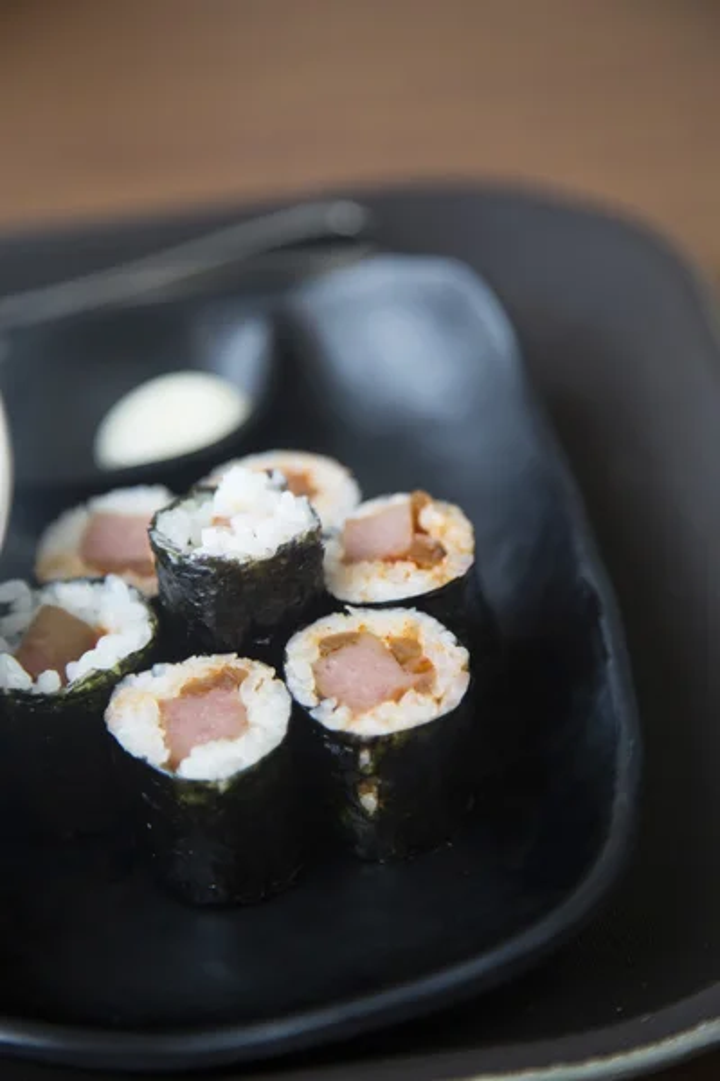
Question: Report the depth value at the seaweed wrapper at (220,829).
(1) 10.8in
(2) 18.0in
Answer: 1

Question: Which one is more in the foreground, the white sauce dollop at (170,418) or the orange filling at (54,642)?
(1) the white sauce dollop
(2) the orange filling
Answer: 2

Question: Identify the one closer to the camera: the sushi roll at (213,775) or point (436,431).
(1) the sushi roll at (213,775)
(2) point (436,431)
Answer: 1

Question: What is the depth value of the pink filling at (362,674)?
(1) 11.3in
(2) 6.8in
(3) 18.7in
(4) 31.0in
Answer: 1

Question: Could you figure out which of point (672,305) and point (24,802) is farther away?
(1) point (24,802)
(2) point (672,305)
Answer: 2

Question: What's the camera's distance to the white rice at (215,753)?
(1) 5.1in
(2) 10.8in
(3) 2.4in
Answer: 2

